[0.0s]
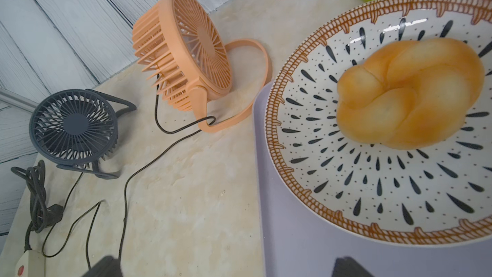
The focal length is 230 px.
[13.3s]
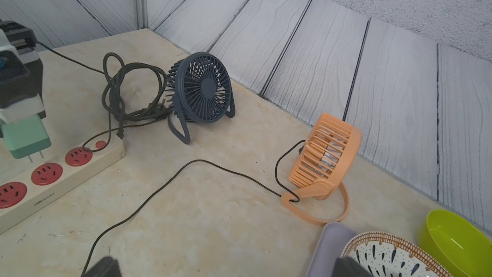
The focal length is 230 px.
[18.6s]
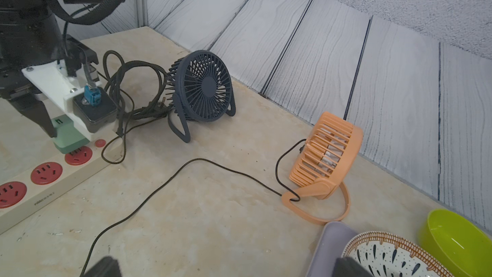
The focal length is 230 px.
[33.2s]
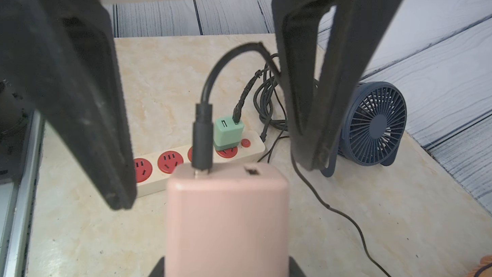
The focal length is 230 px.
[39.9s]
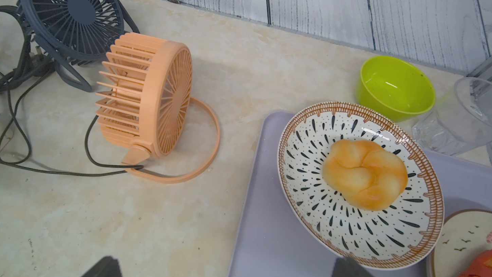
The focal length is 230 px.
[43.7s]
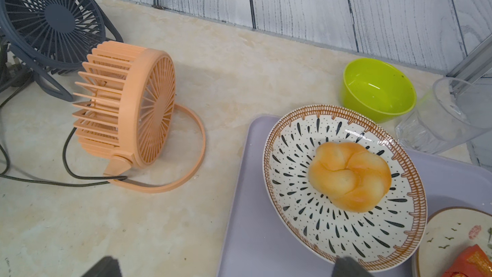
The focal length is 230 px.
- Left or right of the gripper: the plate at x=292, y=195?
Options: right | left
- right
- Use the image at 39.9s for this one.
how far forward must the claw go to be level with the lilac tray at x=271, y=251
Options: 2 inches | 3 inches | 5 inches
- 5 inches
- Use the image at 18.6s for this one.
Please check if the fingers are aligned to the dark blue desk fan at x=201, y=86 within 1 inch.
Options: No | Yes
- No
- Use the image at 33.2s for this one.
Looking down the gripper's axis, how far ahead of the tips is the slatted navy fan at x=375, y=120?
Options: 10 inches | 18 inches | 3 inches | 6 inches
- 10 inches
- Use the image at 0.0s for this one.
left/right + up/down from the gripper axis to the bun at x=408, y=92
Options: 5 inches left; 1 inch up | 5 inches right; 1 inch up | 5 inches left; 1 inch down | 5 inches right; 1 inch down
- 5 inches right; 1 inch up
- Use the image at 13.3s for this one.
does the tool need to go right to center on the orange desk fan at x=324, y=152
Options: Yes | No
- Yes
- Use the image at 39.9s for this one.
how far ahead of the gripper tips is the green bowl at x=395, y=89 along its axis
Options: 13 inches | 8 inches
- 13 inches
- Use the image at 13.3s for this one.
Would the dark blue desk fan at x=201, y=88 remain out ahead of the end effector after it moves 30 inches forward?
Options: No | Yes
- No
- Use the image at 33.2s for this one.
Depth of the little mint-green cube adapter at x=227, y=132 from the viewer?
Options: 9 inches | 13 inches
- 13 inches
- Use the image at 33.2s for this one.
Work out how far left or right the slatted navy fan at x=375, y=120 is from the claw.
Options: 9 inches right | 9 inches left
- 9 inches right
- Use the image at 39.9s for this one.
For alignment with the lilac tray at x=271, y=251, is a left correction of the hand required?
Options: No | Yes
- No
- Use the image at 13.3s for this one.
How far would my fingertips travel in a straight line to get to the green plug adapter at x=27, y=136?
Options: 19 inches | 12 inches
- 12 inches
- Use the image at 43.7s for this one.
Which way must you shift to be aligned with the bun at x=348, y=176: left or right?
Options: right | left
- right
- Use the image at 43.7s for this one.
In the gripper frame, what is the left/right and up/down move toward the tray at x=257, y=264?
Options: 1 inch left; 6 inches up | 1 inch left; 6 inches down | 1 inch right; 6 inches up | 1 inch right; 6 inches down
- 1 inch right; 6 inches down
